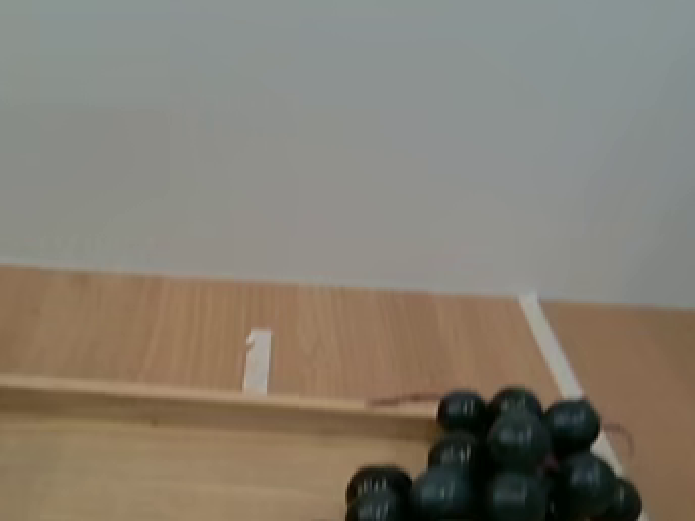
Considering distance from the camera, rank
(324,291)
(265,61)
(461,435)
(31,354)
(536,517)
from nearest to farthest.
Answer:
1. (536,517)
2. (461,435)
3. (31,354)
4. (265,61)
5. (324,291)

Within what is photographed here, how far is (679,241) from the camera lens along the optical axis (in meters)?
0.49

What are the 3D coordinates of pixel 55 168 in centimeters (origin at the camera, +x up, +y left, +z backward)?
(5.3, 17.0, -45.5)

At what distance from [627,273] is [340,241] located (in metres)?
0.18

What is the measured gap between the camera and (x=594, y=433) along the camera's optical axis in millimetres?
286

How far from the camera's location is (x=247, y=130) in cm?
44.9

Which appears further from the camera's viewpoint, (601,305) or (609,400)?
(601,305)

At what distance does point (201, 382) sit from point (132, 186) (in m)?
0.14

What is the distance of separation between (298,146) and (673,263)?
0.791ft

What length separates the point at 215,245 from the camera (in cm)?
47.9

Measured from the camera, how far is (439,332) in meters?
0.45

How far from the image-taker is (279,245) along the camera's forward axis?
480 mm

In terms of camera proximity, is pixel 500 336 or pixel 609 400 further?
pixel 500 336

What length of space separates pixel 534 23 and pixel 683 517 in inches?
10.09

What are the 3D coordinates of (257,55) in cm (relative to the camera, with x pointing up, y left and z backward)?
(10.9, 4.9, -43.0)

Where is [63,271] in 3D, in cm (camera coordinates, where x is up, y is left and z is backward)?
(-0.7, 17.4, -47.6)

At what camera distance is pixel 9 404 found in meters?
0.34

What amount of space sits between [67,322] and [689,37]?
0.37 metres

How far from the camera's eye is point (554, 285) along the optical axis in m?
0.50

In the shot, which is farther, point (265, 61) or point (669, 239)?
point (669, 239)

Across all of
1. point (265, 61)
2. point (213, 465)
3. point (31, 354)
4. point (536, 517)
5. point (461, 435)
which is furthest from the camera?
point (265, 61)

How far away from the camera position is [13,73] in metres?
0.43

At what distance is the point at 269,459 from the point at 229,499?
0.097ft
